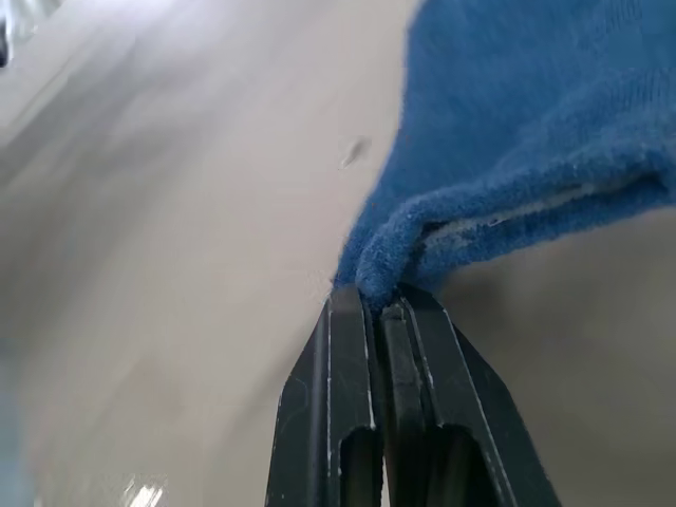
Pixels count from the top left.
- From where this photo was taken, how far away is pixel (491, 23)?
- roughly 140 mm
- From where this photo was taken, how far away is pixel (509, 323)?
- roughly 94 mm
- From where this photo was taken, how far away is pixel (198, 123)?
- roughly 225 mm
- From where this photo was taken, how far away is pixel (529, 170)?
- roughly 81 mm
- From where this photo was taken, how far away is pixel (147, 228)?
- roughly 202 mm
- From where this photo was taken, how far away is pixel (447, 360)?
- roughly 66 mm
